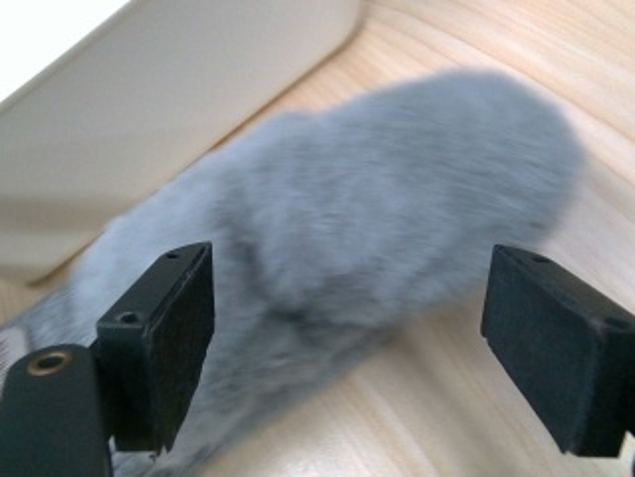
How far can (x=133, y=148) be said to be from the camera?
0.20m

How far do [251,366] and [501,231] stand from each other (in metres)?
0.10

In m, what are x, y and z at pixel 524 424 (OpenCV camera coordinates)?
(0.070, 0.063, 0.147)

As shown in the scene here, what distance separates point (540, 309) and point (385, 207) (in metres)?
0.08

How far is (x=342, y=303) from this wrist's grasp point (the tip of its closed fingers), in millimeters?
46

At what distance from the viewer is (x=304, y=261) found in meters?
0.15

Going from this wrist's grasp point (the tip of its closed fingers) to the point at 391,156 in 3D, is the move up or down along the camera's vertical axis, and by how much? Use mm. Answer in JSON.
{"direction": "up", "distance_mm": 37}

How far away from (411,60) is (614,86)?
0.298ft

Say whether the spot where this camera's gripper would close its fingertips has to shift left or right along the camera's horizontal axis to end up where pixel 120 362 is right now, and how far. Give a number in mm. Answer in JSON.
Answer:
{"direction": "left", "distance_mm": 37}

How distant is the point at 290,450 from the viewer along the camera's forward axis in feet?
0.54

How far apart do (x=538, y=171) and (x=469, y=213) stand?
2.8cm

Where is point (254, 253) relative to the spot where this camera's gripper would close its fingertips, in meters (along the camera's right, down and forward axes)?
(-0.029, -0.001, 0.043)

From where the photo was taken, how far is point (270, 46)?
20.4cm

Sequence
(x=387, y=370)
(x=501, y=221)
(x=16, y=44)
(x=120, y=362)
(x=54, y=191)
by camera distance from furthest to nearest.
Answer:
(x=16, y=44)
(x=54, y=191)
(x=387, y=370)
(x=501, y=221)
(x=120, y=362)

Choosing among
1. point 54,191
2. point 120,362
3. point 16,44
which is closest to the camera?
point 120,362

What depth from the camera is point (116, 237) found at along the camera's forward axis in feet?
0.54

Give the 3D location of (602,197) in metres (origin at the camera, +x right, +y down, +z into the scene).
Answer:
(0.110, -0.016, 0.168)

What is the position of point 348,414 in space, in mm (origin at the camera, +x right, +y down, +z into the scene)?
(12, 67, 165)

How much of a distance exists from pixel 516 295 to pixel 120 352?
0.08 metres

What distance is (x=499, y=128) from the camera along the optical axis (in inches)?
6.23

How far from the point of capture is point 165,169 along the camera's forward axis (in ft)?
0.74

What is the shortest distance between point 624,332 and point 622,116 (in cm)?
15.1

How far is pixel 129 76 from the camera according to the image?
172 millimetres

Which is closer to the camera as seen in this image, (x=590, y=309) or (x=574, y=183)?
(x=590, y=309)

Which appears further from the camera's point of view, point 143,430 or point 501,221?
point 501,221

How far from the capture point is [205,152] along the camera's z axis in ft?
0.77

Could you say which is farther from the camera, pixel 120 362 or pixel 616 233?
pixel 616 233
